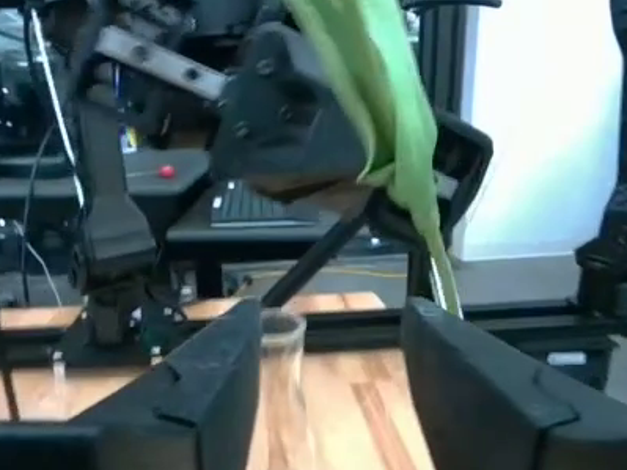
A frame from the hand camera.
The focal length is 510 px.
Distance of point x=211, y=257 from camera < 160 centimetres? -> yes
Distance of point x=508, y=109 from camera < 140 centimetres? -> no
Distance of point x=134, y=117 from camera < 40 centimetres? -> yes
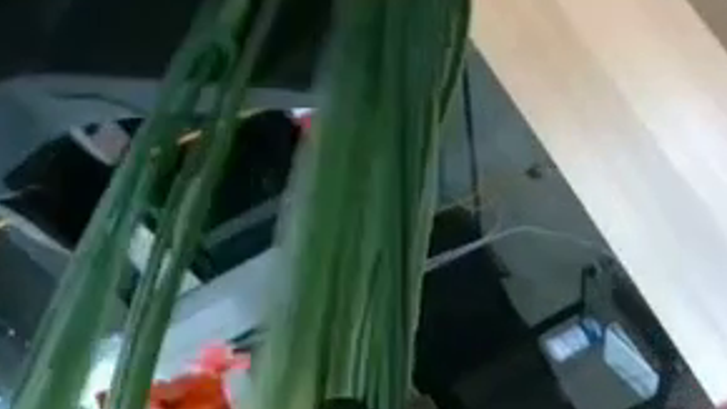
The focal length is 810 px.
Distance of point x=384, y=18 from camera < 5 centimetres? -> no
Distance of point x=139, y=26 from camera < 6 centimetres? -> no
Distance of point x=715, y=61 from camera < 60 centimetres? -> yes
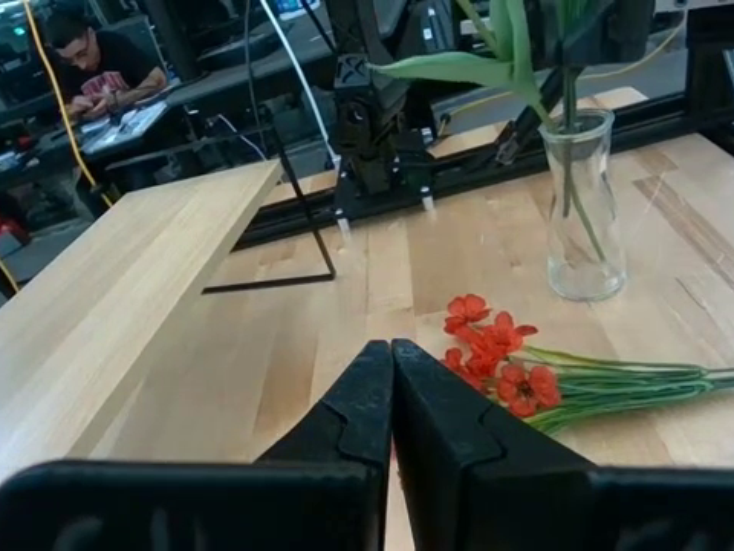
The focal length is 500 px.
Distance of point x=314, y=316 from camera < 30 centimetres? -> no
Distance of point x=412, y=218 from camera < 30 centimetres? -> no
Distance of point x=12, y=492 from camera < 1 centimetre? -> no
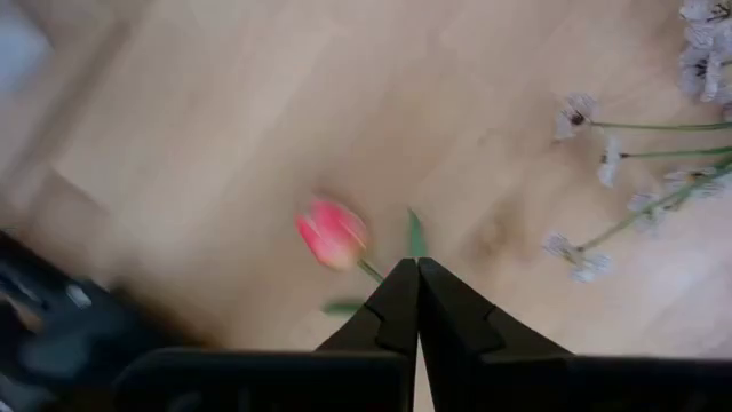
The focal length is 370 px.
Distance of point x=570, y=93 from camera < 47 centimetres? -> yes
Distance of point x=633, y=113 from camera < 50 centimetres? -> yes
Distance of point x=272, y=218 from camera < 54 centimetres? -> yes
